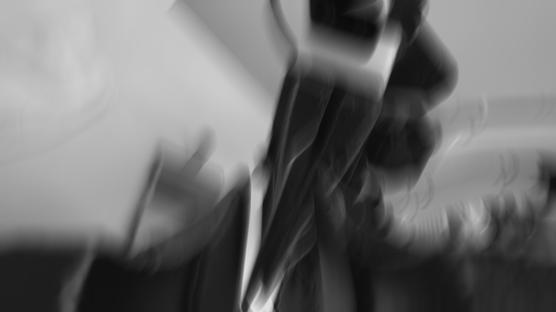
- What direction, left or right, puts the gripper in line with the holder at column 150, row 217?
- Left
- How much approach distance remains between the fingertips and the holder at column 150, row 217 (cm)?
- 7.2 cm
